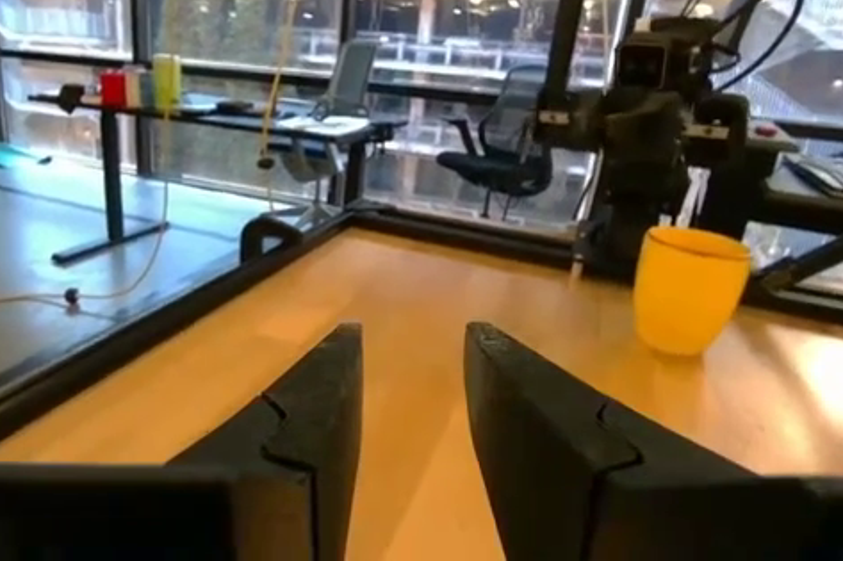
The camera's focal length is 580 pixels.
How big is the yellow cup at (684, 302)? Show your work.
Physical size: about 12.1 cm
Edges: (672, 353), (702, 232)
Apparent size = sqrt((702 - 672)^2 + (353 - 232)^2) = 125 px
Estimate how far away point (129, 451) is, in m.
0.359
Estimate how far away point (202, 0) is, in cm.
352.1
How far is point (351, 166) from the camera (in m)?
2.475
